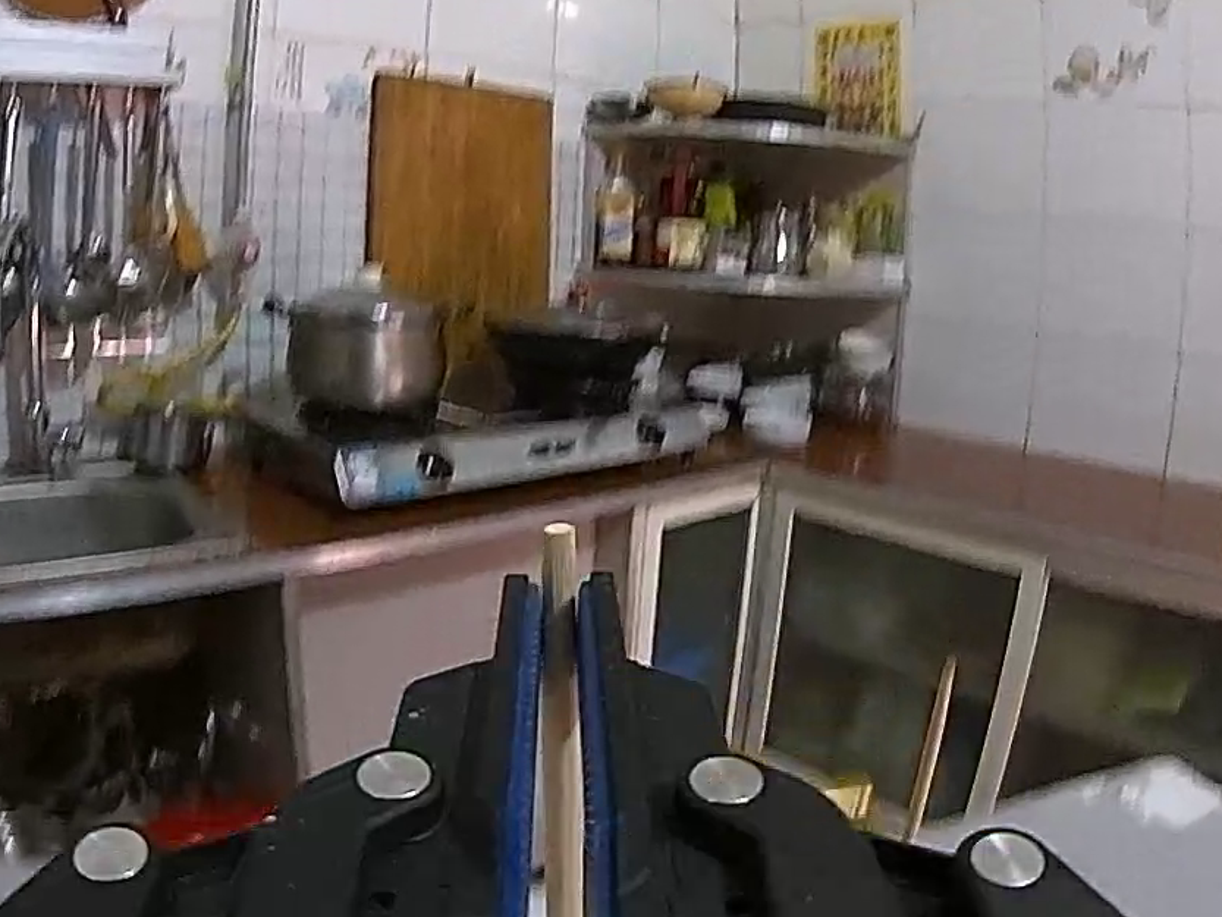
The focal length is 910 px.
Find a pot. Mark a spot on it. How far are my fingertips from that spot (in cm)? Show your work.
Where the fingertips would meet: pixel (553, 617), depth ≈ 13.1 cm
Pot: pixel (364, 349), depth ≈ 128.3 cm
Ahead = object depth − fingertip depth = 128.3 − 13.1 = 115.2 cm
Right of the fingertips ≈ -27.3 cm
Down from the fingertips ≈ -7.9 cm
Distance = √(ahead² + right² + down²) = √(115.2² + (-27.3)² + (-7.9)²) = 118.7 cm
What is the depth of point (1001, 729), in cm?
125.5
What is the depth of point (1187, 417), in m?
1.482
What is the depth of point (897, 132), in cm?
195.8
